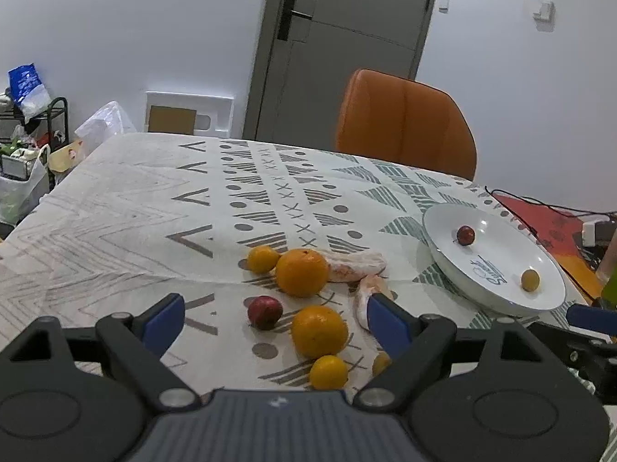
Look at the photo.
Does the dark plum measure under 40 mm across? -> yes
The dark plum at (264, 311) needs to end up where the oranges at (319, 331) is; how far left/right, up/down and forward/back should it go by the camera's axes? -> 36 mm right, then 8 mm down, then 20 mm back
